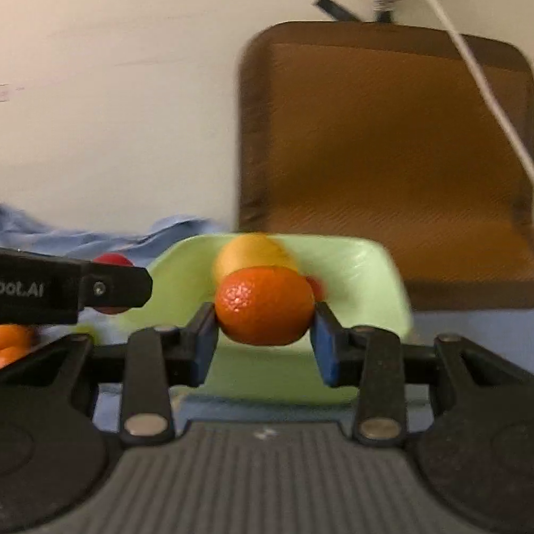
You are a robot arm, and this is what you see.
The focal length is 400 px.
### The orange fruit near [264, 307]: how wide?
[A] 0.12 metres
[B] 0.03 metres
[C] 0.23 metres
[D] 0.06 metres
B

### From the camera, how far is the green basket near [365, 290]?
[A] 0.42 metres
[B] 0.21 metres
[C] 0.30 metres
C

### How far from the orange fruit near [264, 307] is the green basket near [365, 290]?
[A] 0.20 metres
[B] 0.41 metres
A

